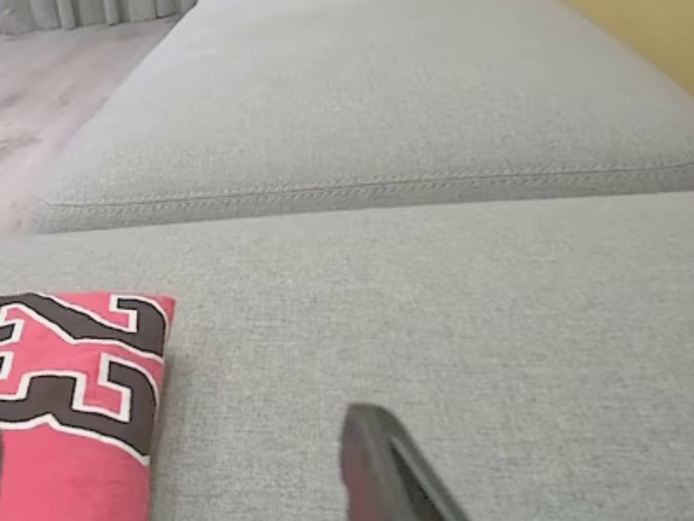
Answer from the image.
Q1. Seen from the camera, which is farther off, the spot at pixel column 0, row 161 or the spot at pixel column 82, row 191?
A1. Measured from the camera, the farther of the spot at pixel column 0, row 161 and the spot at pixel column 82, row 191 is the spot at pixel column 0, row 161.

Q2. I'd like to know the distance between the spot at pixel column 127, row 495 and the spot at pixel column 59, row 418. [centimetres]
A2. The distance separating the spot at pixel column 127, row 495 and the spot at pixel column 59, row 418 is roughly 3.1 cm.

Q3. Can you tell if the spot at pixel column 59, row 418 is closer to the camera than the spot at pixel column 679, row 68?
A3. Yep

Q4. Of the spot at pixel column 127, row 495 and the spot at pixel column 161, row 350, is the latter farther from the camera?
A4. Yep

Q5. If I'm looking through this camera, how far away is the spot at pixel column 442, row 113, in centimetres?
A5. The spot at pixel column 442, row 113 sits 69.8 cm from the camera.

